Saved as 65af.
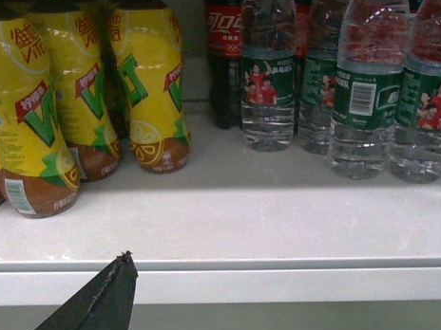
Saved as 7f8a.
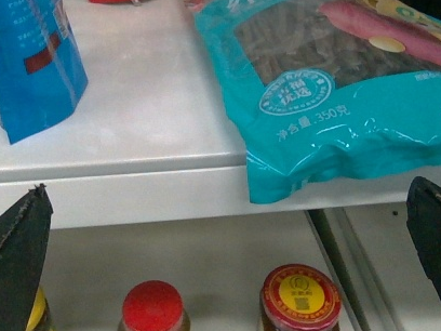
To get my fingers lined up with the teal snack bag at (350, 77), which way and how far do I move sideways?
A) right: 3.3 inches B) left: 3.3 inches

A) right: 3.3 inches

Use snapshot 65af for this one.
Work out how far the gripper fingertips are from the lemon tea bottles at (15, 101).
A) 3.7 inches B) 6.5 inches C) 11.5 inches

C) 11.5 inches

